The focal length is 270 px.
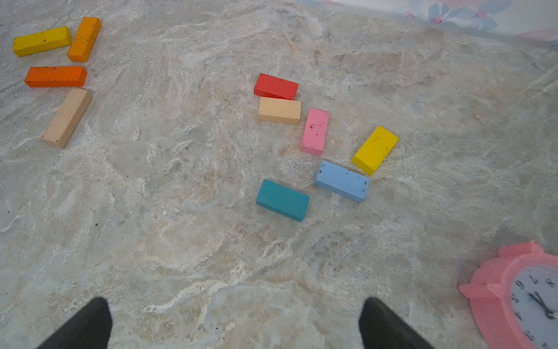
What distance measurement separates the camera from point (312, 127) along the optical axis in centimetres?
37.8

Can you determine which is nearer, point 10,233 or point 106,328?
point 106,328

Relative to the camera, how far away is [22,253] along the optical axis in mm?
284

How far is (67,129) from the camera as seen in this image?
33.6cm

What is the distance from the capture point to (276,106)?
1.264ft

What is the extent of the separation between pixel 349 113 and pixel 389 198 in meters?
0.13

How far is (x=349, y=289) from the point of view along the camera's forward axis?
0.32m

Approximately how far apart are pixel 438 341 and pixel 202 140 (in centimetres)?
34.4

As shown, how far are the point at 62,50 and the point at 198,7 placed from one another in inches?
9.86

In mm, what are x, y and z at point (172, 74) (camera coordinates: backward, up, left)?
(-404, 151, 175)

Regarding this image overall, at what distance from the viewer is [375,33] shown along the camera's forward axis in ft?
1.58

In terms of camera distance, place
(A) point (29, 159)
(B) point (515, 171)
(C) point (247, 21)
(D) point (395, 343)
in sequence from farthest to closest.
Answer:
(C) point (247, 21), (B) point (515, 171), (A) point (29, 159), (D) point (395, 343)

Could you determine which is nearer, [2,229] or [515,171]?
[2,229]

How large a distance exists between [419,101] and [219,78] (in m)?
0.30

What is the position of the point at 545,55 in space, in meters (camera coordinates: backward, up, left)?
(-0.489, 0.179, -0.417)

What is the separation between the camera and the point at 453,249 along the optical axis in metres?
0.35

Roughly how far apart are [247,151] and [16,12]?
52.6 centimetres

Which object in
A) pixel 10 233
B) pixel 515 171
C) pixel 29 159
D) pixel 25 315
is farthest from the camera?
pixel 515 171

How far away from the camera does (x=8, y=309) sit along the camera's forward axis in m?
0.26

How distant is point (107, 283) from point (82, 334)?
0.868 ft

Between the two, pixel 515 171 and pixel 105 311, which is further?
pixel 515 171

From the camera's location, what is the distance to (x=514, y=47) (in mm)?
488

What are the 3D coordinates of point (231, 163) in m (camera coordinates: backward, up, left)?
(-0.359, 0.015, 0.068)
